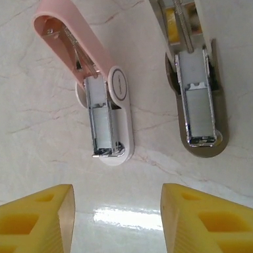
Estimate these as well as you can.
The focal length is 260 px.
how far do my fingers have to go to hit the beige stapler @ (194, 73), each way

0.043 metres to the right; 0.024 metres up; 0.065 metres forward

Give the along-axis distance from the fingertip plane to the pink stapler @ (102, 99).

~0.081 metres

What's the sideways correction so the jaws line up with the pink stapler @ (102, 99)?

0.008 metres to the left

